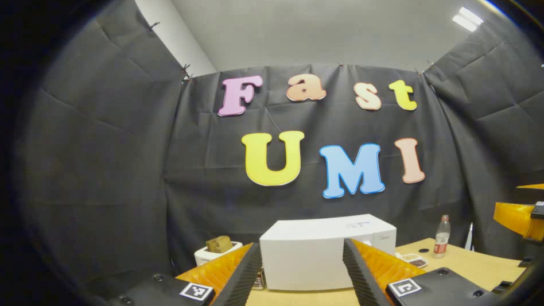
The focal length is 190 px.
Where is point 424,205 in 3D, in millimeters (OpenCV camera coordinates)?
(901, 352, 769)

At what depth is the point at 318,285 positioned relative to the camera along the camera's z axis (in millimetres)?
447

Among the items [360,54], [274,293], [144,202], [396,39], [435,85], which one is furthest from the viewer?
[360,54]

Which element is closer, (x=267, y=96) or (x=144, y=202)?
(x=144, y=202)

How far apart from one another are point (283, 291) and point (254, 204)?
0.531 meters

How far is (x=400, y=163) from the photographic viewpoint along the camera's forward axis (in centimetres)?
90.2

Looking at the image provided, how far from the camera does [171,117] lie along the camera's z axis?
1130mm

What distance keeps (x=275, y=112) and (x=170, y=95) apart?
799 millimetres

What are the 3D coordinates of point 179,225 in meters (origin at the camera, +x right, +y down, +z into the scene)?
(-0.553, 0.461, 0.897)

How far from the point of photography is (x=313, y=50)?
7.632 ft

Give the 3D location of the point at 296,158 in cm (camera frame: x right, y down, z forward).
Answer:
(13.2, 3.5, 99.0)

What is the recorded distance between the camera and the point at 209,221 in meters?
0.906

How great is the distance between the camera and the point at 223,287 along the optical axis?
7.0 cm

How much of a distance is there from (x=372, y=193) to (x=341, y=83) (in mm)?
879

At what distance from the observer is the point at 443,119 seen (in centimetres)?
89.2

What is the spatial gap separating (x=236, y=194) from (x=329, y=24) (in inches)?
101.35

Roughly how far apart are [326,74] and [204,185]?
1204 mm

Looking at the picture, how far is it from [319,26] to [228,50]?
1.484m

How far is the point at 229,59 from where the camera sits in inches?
106.33

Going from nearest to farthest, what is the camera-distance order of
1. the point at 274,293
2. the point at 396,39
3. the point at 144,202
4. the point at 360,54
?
the point at 274,293
the point at 144,202
the point at 396,39
the point at 360,54

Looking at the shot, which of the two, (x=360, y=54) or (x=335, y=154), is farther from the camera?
(x=360, y=54)

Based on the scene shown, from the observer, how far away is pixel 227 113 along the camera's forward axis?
3.855 feet

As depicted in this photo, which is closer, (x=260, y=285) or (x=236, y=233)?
(x=260, y=285)
